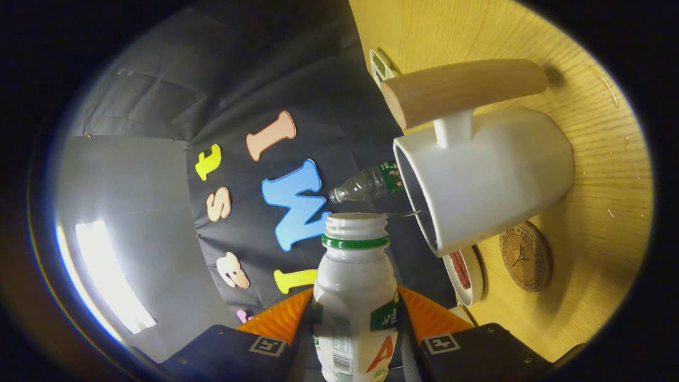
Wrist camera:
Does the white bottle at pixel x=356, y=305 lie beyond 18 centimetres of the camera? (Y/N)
N
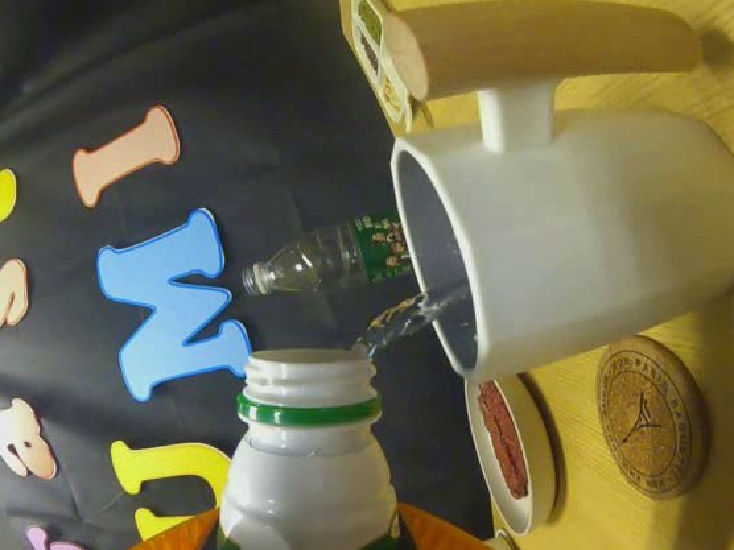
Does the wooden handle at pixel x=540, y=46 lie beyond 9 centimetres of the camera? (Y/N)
N
